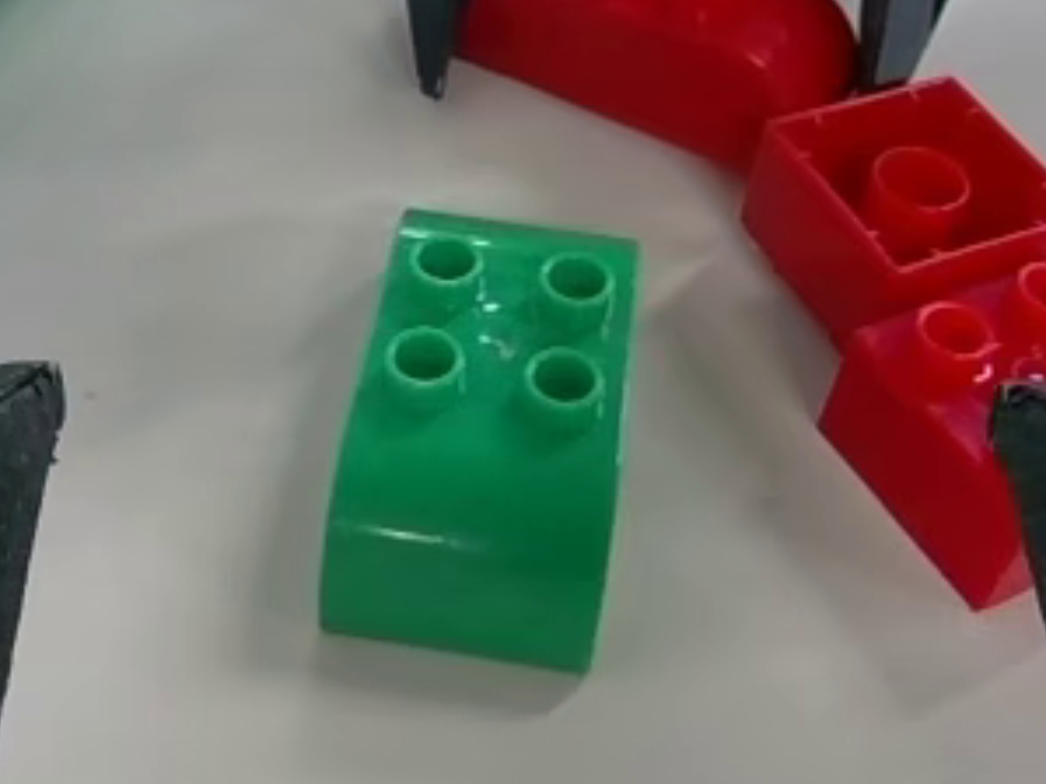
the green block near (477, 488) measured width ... 0.032 metres.
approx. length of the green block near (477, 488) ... 0.056 metres.
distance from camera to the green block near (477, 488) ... 0.157 metres.
